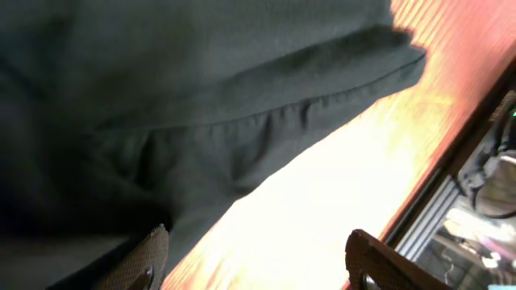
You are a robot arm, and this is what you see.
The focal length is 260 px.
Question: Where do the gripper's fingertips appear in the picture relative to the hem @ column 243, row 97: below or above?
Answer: below

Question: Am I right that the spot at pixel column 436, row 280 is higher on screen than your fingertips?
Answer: no

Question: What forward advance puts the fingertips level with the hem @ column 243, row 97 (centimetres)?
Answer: 8.4

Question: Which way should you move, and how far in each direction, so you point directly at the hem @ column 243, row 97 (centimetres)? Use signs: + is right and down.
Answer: -0.9, -2.9

